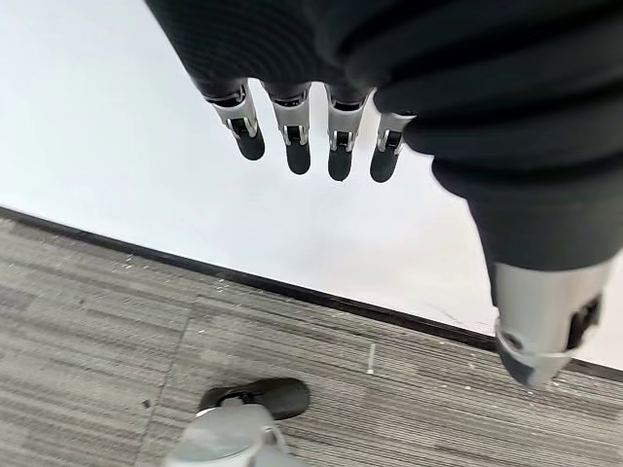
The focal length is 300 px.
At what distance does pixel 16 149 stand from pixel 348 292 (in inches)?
18.35

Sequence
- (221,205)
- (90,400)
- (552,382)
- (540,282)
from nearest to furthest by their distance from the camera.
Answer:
1. (540,282)
2. (221,205)
3. (90,400)
4. (552,382)

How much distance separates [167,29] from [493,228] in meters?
0.09

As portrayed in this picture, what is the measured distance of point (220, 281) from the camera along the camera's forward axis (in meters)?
0.59

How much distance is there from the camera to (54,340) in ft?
1.72

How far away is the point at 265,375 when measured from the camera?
54.8 centimetres

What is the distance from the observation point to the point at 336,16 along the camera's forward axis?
0.05 metres

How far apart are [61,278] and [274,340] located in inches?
15.86

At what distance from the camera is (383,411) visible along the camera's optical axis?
0.56 meters

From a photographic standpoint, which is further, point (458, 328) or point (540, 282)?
point (458, 328)

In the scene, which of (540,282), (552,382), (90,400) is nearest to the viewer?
(540,282)

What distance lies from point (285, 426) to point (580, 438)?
56.5cm

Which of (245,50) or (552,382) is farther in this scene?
(552,382)

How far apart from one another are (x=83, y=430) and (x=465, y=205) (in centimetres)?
64.8

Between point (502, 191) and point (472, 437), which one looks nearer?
point (502, 191)

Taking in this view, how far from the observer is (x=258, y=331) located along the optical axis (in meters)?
0.57

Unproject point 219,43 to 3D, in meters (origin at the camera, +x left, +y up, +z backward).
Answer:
(0.022, 0.046, -0.067)

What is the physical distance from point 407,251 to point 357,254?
0.06m

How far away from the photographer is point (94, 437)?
1.611 feet

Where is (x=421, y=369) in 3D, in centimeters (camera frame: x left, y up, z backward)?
(-20.0, -22.8, -58.6)

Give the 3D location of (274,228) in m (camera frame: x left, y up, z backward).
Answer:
(0.051, 0.027, -0.351)

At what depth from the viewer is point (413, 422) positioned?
55.5 cm

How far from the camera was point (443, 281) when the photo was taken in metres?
0.38
